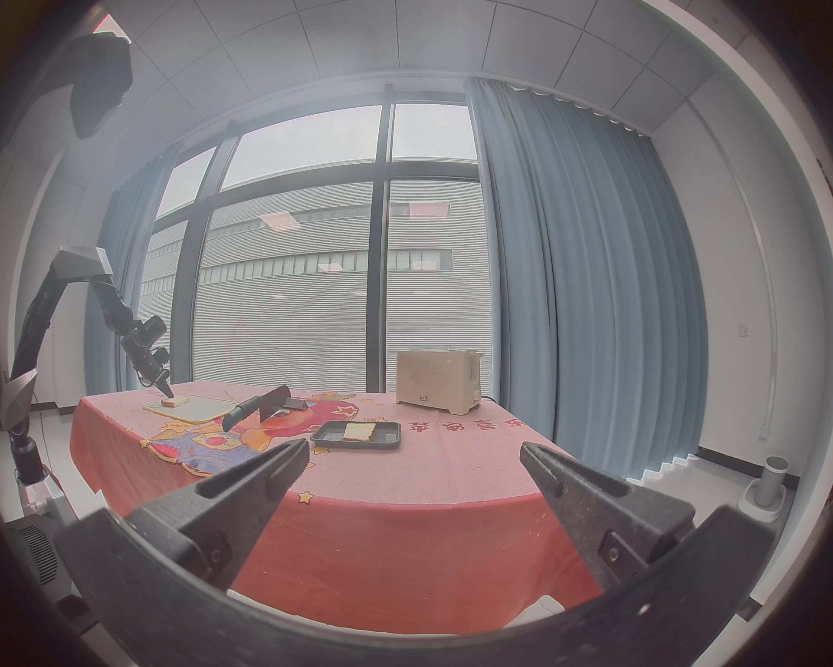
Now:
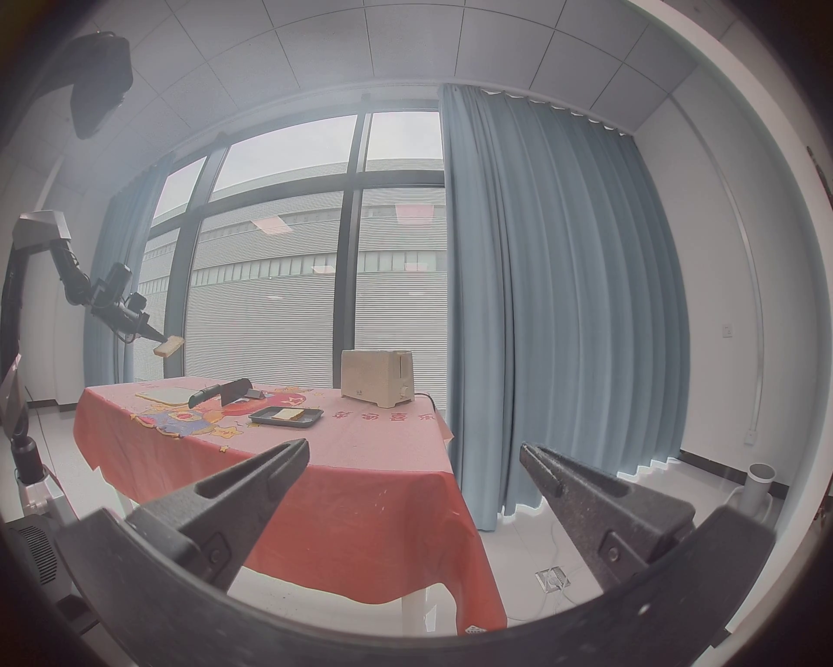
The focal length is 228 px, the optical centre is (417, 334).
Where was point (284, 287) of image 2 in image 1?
[306, 284]
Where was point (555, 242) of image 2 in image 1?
[590, 241]
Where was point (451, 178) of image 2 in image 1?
[489, 173]
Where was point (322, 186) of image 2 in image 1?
[344, 176]
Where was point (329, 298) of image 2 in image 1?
[358, 295]
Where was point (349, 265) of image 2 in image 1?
[380, 260]
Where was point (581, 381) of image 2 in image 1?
[615, 380]
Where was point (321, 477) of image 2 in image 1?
[467, 516]
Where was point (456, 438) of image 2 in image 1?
hidden
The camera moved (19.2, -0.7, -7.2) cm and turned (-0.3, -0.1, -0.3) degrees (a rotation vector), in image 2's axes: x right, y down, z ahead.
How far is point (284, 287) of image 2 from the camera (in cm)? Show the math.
Same point in image 1: (306, 284)
Lens distortion: too large to triangulate
Depth: about 127.2 cm
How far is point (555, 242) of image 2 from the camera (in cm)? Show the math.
Same point in image 1: (590, 241)
Lens distortion: too large to triangulate
Depth: about 106.2 cm
